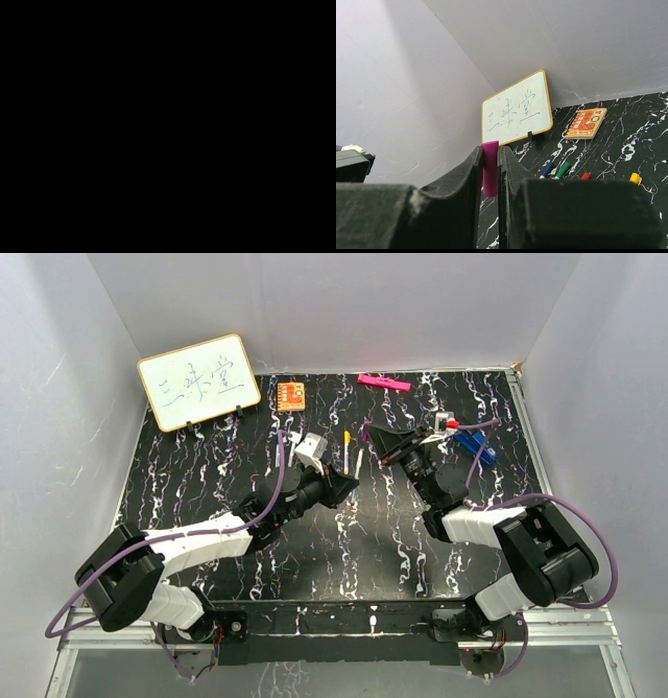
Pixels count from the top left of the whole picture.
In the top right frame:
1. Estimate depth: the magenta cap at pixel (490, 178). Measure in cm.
approximately 15 cm
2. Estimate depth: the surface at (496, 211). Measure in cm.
approximately 49 cm
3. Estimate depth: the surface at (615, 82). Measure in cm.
approximately 53 cm
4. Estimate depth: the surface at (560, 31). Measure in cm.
approximately 53 cm
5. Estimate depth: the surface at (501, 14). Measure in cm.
approximately 61 cm
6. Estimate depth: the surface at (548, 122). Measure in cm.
approximately 59 cm
